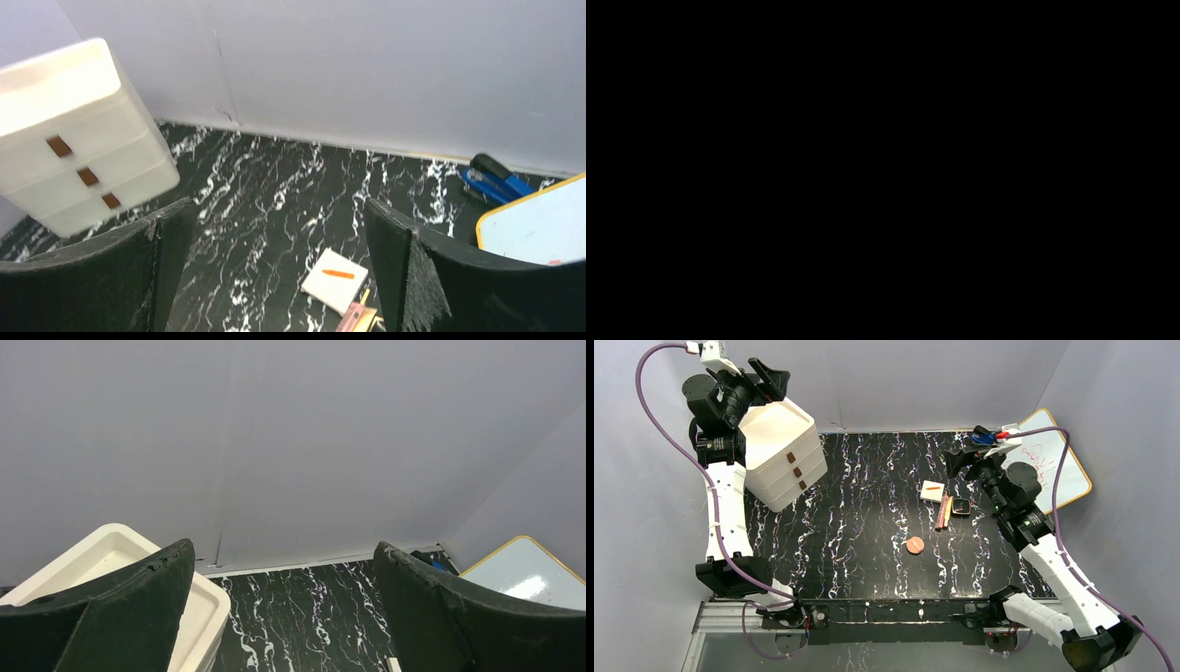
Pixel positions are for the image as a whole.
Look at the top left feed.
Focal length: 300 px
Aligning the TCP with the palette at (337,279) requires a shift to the right.
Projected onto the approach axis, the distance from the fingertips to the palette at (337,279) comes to 8.6 centimeters.
